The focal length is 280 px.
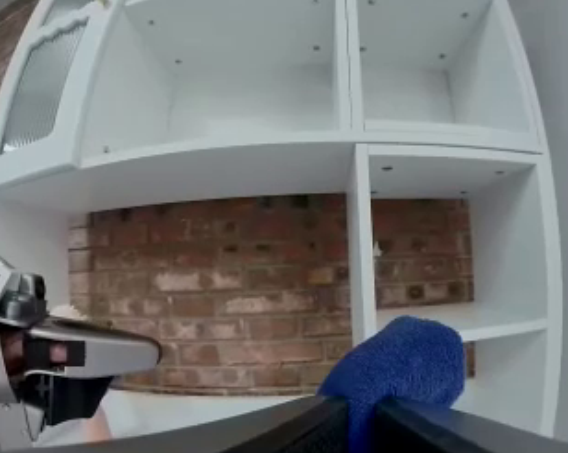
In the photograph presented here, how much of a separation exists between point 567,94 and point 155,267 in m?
1.108

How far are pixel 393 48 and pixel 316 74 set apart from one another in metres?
0.183

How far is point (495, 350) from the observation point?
0.381 m

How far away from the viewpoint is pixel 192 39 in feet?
1.829

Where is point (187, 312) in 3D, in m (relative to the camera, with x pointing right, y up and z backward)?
(-0.239, -0.199, -0.665)

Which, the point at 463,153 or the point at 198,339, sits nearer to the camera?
the point at 463,153

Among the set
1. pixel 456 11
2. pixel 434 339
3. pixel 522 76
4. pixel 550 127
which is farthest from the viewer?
pixel 550 127

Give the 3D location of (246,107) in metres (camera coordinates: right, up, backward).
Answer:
(-0.092, 0.269, -0.638)

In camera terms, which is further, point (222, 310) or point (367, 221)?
point (222, 310)

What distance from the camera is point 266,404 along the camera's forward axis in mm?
526

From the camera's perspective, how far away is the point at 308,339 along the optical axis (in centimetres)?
61.0

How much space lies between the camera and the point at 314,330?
2.005ft

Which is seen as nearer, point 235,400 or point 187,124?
point 235,400

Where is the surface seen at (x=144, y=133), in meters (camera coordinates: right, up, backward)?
(-0.289, 0.191, -0.572)

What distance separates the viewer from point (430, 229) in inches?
23.73

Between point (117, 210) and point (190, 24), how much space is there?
47.9 centimetres

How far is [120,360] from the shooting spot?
19.5cm

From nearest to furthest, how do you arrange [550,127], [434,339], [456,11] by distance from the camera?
[434,339] < [456,11] < [550,127]

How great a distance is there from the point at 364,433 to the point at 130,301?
0.749 metres

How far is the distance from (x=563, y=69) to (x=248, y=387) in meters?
1.124

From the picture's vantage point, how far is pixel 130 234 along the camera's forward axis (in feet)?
2.360

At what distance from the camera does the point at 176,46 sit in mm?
575

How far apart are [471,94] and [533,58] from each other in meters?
0.403
